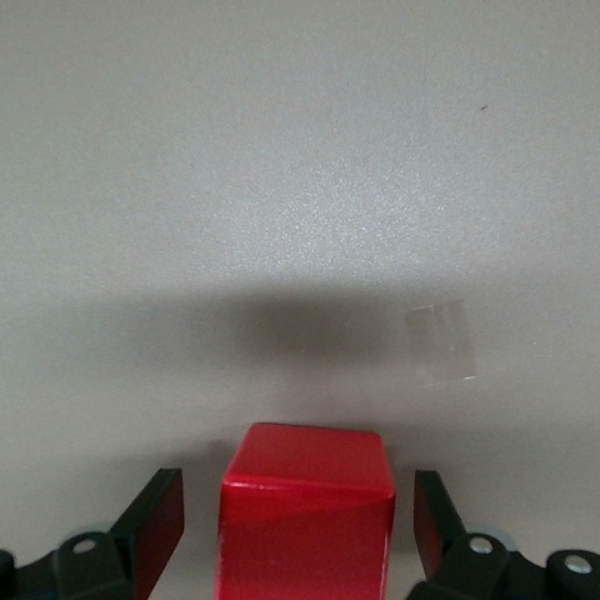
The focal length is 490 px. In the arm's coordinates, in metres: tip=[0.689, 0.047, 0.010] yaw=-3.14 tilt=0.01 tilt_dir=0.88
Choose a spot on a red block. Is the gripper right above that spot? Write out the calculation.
Red block: at (308, 508)
Going straight down, the gripper lands at: (298, 488)
Offset right in the picture: about 0.004 m
Offset up in the picture: about 0.008 m, ignoring height (the point only appears below the landing spot because of the viewpoint)
Picture right, in the arm's axes = (cos(yaw), sin(yaw)) = (cos(-3.14), sin(-3.14)) = (-1.000, -0.002)
Picture up, in the arm's axes = (-sin(yaw), cos(yaw)) = (0.002, -1.000)
Move = offset right * picture right + offset up * picture up = 0.004 * (-1.000, -0.002) + 0.008 * (0.002, -1.000) = (-0.004, -0.008) m
New position = tip + move = (0.689, 0.047) + (-0.004, -0.008) = (0.685, 0.039) m
Distance to move = sqrt((-0.004)^2 + (-0.008)^2) = 0.009 m
Lined up (within 0.02 m)? 0.009 < 0.02, so yes
